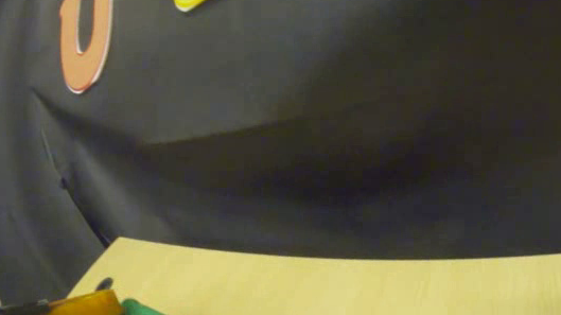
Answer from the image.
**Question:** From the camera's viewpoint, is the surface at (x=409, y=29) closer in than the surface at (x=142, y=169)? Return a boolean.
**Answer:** True

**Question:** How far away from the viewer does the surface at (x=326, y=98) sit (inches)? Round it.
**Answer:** 12 inches

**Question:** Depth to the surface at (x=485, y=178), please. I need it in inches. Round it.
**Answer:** 10 inches

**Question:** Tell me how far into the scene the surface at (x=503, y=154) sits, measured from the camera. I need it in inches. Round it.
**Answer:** 9 inches

